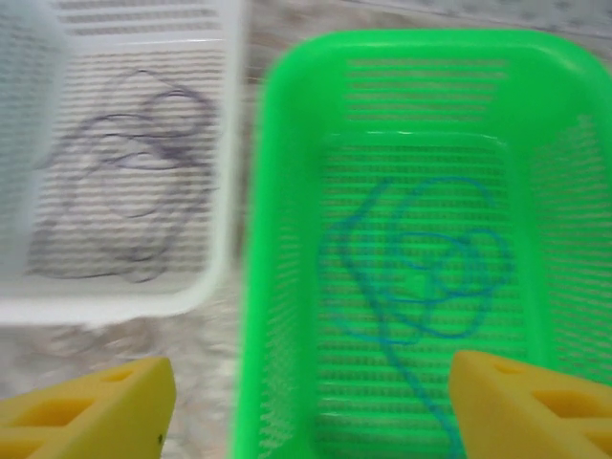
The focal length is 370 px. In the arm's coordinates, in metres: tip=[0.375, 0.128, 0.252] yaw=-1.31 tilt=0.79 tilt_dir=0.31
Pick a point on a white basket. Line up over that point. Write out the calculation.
White basket: at (120, 95)
Spot straight below the gripper: (324, 367)
Error right in the image ≈ -0.212 m
Error up in the image ≈ 0.278 m
Image right, in the arm's axes = (cos(yaw), sin(yaw)) = (cos(-1.31), sin(-1.31)) = (0.258, -0.966)
Image up, in the arm's axes = (-sin(yaw), cos(yaw)) = (0.966, 0.258)
Move = error right * image right + error up * image up = -0.212 * (0.258, -0.966) + 0.278 * (0.966, 0.258) = (0.214, 0.277) m
Target = tip + move = (0.375, 0.128) + (0.214, 0.277) = (0.589, 0.405) m
Distance to move = sqrt(0.214^2 + 0.277^2) = 0.350 m
Lined up before moving (within 0.02 m)? 0.350 >= 0.02, so no
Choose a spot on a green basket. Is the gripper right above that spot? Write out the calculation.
Green basket: at (432, 206)
Spot straight below the gripper: (324, 367)
Error right in the image ≈ 0.104 m
Error up in the image ≈ 0.140 m
Image right, in the arm's axes = (cos(yaw), sin(yaw)) = (cos(-1.31), sin(-1.31)) = (0.258, -0.966)
Image up, in the arm's axes = (-sin(yaw), cos(yaw)) = (0.966, 0.258)
Move = error right * image right + error up * image up = 0.104 * (0.258, -0.966) + 0.140 * (0.966, 0.258) = (0.162, -0.064) m
Target = tip + move = (0.375, 0.128) + (0.162, -0.064) = (0.537, 0.064) m
Distance to move = sqrt(0.162^2 + (-0.064)^2) = 0.174 m
Lined up (within 0.02 m)? 0.174 >= 0.02, so no
